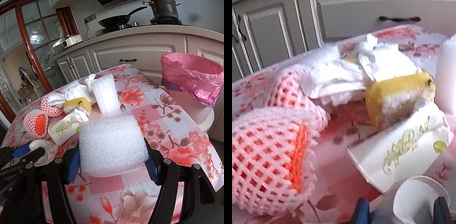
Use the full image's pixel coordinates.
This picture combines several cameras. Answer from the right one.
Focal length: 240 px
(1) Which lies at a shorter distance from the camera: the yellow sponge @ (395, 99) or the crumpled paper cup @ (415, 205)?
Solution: The crumpled paper cup.
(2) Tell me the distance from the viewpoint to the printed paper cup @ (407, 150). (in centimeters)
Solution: 18.6 centimeters.
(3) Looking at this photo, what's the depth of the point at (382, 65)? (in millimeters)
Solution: 234 millimeters.
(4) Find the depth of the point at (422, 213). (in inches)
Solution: 4.1 inches.
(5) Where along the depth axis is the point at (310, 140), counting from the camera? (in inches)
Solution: 7.7 inches.
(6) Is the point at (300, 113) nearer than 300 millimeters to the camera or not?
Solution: Yes.
